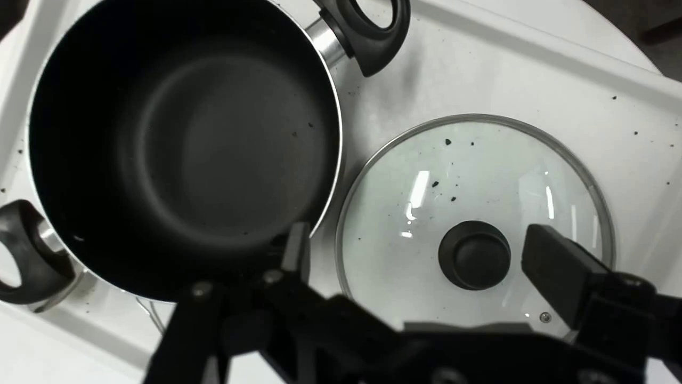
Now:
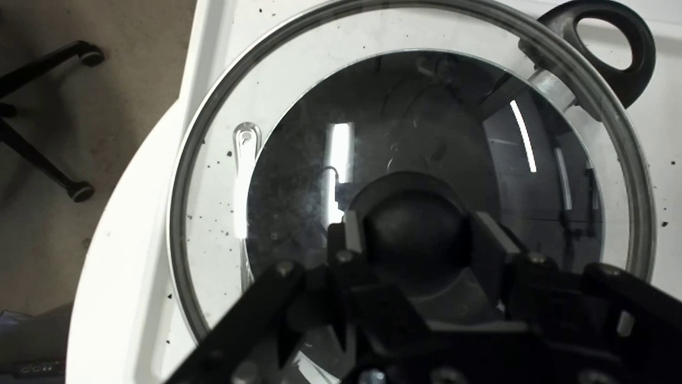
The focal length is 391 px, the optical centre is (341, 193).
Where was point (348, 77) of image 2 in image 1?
out of view
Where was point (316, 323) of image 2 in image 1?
on the gripper
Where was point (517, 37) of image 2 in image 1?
out of view
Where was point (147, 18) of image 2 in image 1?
out of view
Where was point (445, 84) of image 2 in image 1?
out of view
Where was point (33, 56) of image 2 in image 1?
out of view
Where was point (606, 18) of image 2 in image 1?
out of view
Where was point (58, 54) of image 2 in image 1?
out of view
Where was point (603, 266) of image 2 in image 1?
on the gripper
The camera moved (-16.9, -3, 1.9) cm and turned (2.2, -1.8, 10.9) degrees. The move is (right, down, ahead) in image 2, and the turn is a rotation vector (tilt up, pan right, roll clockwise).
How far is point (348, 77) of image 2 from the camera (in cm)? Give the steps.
Match in image 1: out of view, so can't triangulate
Depth by eye ≈ 21.0 cm
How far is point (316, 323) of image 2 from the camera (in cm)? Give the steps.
Match in image 1: it moves with the camera, so can't triangulate
Depth by eye ≈ 11.8 cm
